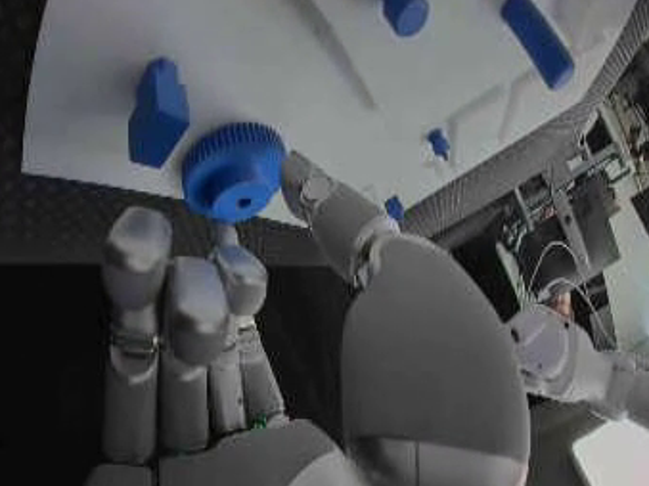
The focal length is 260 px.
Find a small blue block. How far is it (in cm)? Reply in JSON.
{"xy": [157, 111], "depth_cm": 6.2}
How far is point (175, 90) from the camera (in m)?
0.069
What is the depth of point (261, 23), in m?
0.074
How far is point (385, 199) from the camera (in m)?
0.279
